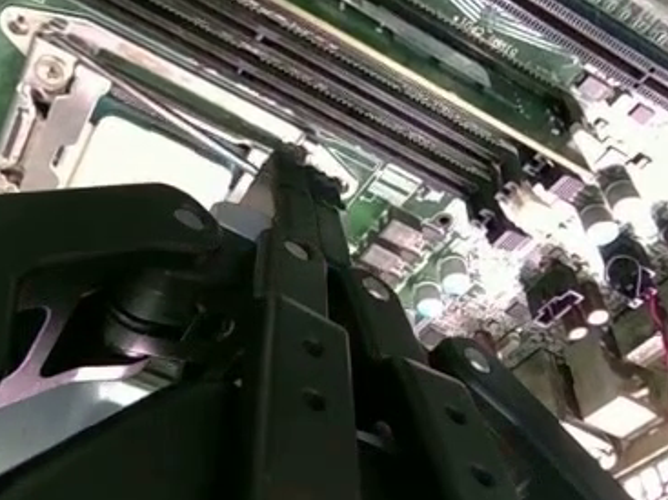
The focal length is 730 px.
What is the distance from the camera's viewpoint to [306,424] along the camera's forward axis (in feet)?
0.255

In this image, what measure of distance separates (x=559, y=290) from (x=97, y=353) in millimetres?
150

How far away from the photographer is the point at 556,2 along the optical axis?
15.9cm

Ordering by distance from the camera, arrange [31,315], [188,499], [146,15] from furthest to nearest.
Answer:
[146,15] → [31,315] → [188,499]

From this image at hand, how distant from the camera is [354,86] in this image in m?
0.180

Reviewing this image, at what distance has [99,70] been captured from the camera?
173 mm

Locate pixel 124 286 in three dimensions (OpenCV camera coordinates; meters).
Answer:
(-0.030, 0.005, 0.102)

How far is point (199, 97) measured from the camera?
0.185m

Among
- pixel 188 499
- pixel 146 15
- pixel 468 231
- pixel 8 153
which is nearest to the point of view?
pixel 188 499

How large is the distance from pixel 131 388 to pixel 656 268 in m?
0.178

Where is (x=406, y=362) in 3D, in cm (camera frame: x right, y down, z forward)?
(1.0, 1.6, 10.3)

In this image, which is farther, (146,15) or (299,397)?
(146,15)

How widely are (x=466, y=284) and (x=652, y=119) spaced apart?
6.4 centimetres

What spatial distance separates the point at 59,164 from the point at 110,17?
45mm

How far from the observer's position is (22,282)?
0.082m

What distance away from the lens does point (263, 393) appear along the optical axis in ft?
0.259

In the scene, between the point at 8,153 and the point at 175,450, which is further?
the point at 8,153

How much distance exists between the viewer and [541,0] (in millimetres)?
159

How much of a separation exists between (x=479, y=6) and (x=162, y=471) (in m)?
0.136

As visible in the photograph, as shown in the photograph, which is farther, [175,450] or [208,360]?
[208,360]

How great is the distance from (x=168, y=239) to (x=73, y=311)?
0.018 m

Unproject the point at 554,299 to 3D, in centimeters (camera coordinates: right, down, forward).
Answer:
(6.2, 1.4, 21.5)

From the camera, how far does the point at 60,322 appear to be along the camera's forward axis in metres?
0.095
